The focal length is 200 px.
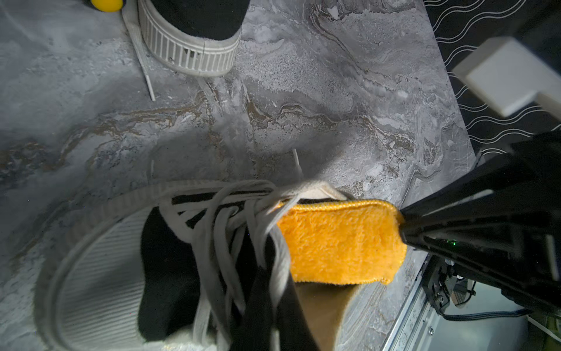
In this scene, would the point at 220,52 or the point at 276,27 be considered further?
the point at 276,27

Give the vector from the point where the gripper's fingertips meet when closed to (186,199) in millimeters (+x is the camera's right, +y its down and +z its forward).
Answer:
(-70, -26, 58)

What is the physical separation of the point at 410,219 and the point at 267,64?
193mm

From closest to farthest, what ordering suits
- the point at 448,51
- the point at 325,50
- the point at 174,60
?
the point at 174,60, the point at 325,50, the point at 448,51

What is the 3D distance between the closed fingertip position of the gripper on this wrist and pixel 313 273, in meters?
0.069

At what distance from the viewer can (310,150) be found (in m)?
0.231

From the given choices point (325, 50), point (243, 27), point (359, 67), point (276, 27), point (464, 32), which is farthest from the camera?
point (464, 32)

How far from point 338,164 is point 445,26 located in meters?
0.435

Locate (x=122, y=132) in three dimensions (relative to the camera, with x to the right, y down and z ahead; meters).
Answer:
(-0.114, -0.023, 0.146)

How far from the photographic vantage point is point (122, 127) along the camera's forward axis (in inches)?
5.76

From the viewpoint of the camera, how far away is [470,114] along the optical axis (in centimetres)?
45.4

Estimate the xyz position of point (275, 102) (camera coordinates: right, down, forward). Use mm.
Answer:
(0, -65, 213)

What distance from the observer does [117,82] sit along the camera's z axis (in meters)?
0.147

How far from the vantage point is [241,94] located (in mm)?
195

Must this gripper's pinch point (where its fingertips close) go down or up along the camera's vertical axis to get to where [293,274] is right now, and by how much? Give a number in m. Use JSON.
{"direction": "down", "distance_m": 0.025}

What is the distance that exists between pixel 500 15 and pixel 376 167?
385mm

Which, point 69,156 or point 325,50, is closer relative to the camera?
point 69,156

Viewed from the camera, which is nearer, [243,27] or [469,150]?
[243,27]

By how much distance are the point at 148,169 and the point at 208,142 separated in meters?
0.051

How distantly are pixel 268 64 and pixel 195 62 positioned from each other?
0.293 feet

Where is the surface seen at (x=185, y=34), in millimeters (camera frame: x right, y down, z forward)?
(-60, -82, 131)

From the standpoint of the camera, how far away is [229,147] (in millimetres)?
185

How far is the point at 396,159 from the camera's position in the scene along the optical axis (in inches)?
12.32

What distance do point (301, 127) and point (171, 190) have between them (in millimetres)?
145

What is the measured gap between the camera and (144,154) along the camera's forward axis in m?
0.152

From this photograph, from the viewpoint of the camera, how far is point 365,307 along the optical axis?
25.5cm

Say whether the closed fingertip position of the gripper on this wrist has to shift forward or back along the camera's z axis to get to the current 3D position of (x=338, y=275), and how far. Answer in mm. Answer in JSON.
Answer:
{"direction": "forward", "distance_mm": 62}
